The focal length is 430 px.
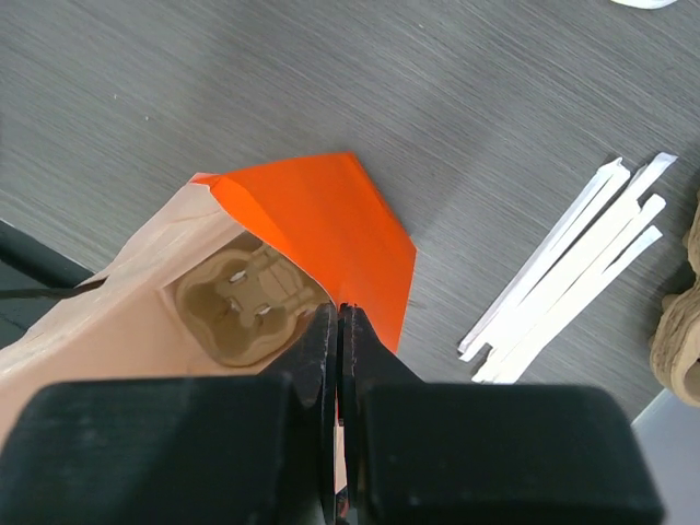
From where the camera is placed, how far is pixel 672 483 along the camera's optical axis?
434mm

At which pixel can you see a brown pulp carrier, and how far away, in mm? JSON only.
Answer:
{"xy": [243, 301], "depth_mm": 401}

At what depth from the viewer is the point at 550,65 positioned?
376 millimetres

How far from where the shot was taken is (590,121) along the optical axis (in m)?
0.387

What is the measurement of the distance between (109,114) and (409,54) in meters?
0.288

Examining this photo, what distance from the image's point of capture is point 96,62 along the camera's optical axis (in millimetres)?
395

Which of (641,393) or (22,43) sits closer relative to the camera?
(22,43)

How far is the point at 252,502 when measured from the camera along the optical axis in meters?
0.032

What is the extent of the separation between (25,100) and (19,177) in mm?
77

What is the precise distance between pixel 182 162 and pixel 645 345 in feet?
1.658

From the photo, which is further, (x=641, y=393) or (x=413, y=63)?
(x=641, y=393)

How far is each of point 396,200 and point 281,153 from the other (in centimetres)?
11.9

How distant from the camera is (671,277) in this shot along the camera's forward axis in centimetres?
42.0

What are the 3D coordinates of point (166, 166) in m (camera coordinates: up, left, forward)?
(0.093, 0.181, 0.417)

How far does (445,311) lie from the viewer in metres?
0.441

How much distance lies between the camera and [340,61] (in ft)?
1.261

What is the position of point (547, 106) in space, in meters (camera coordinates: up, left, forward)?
(0.141, -0.178, 0.385)

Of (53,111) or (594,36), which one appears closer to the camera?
(594,36)
